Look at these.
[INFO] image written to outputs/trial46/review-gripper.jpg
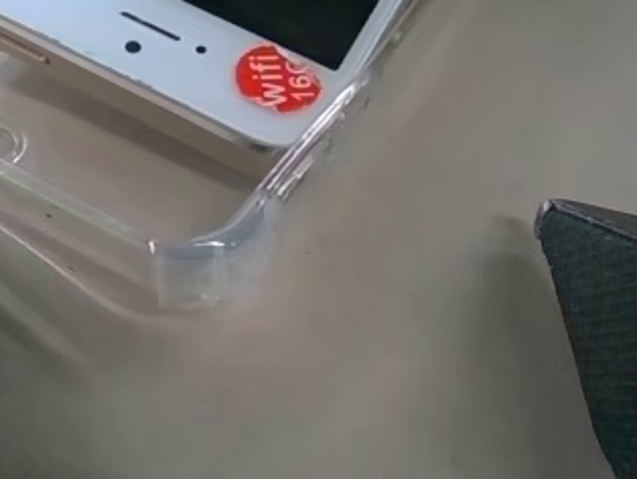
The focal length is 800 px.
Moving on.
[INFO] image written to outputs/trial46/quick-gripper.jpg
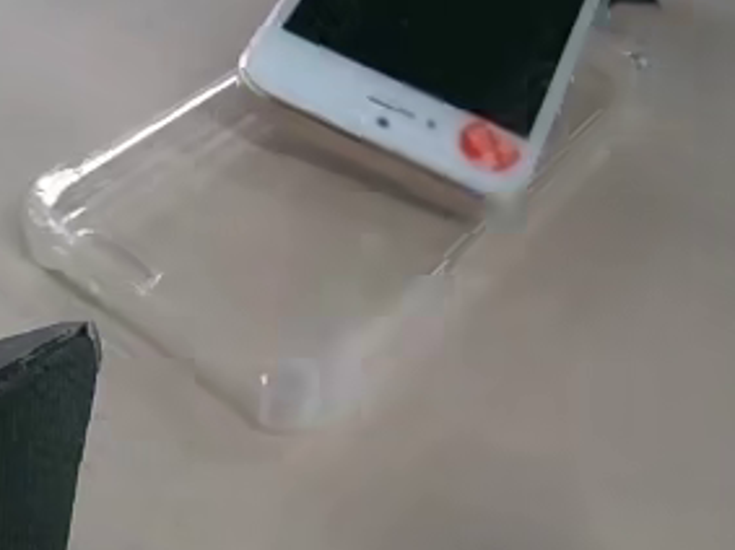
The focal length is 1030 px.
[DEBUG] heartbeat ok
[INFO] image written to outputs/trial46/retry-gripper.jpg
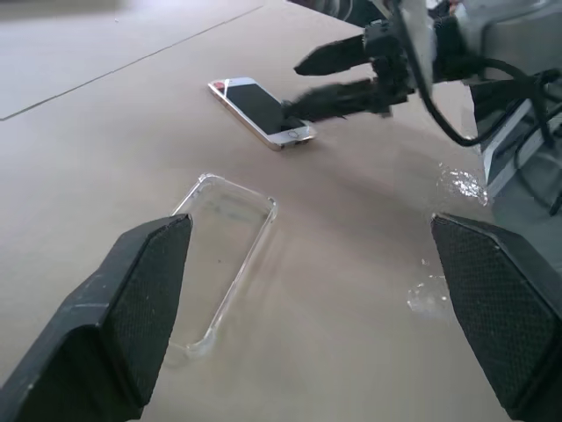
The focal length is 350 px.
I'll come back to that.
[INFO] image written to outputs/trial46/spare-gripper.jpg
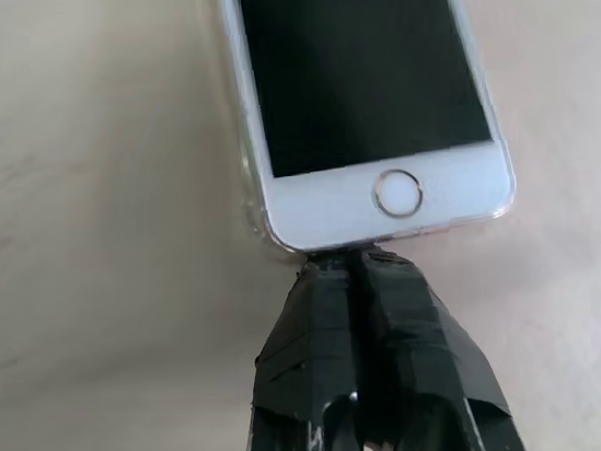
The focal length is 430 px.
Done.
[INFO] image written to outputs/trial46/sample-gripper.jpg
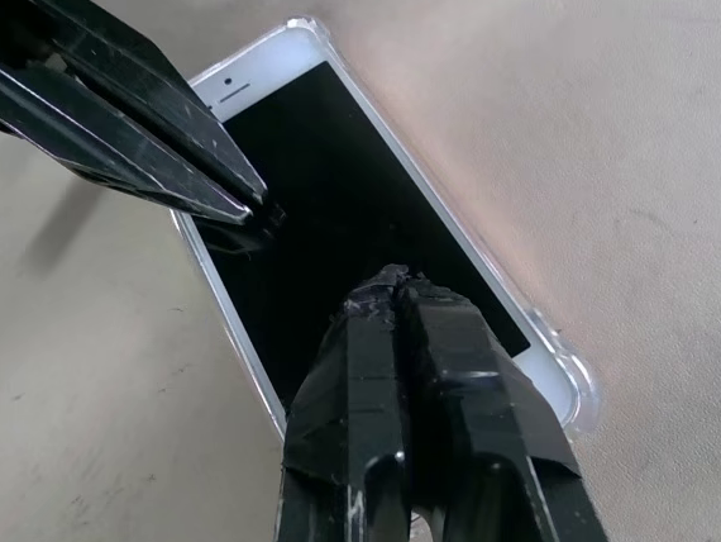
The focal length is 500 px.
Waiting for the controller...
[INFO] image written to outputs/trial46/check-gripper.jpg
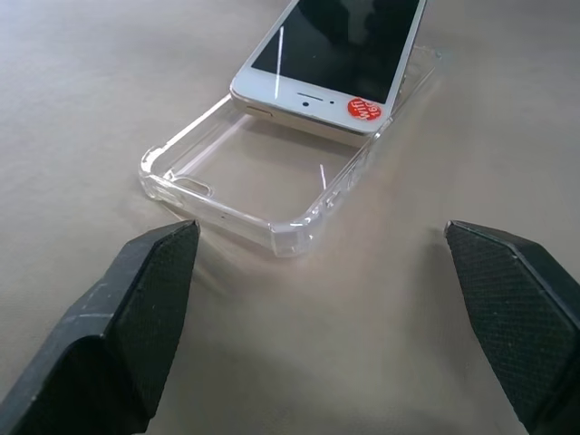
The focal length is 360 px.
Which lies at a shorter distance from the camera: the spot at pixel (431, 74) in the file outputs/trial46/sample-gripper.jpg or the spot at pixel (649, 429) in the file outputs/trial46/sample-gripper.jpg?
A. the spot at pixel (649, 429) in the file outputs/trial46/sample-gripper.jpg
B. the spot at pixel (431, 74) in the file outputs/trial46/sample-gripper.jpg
A
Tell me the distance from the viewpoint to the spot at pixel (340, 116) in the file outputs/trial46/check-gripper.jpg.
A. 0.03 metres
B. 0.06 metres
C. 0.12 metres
C
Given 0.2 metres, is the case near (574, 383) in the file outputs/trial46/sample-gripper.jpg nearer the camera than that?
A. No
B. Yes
B
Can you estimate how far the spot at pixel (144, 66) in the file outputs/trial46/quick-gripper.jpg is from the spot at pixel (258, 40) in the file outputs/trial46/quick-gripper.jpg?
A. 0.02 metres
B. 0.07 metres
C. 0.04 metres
A
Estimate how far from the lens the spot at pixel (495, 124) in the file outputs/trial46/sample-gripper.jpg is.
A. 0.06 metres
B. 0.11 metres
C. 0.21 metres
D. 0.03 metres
B
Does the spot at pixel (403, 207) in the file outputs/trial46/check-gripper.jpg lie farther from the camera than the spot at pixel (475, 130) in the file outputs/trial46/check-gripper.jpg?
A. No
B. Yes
A
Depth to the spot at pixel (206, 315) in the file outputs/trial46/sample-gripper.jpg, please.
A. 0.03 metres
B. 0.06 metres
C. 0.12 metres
C
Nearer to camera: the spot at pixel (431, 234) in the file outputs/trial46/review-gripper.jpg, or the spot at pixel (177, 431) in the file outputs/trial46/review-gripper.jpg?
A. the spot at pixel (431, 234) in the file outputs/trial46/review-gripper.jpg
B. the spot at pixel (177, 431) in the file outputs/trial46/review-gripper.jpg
B
